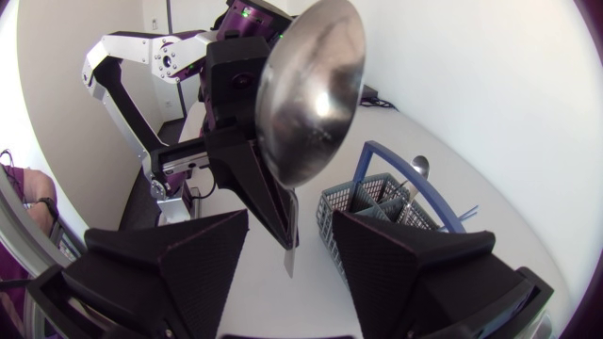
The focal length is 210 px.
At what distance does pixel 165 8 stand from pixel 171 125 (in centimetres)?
155.6

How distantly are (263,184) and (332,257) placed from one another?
0.299m

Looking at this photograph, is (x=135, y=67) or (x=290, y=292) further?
(x=135, y=67)

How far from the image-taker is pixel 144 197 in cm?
146.1

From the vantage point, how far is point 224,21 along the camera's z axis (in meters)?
0.172

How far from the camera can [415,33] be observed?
70.2 centimetres

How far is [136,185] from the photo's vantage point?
1570mm

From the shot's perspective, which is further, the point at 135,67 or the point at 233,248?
the point at 135,67

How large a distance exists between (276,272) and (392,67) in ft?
3.369

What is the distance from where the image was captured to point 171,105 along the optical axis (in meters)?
2.443

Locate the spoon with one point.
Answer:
(311, 94)

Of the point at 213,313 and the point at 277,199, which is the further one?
the point at 277,199

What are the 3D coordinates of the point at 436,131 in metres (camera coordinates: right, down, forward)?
(0.602, -0.115, 0.747)

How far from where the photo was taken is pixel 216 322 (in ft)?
0.213

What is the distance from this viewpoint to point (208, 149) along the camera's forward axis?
0.136 m

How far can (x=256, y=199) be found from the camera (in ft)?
0.428

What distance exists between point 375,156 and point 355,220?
0.608 meters

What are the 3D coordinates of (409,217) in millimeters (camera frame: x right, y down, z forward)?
(211, 107, 337)
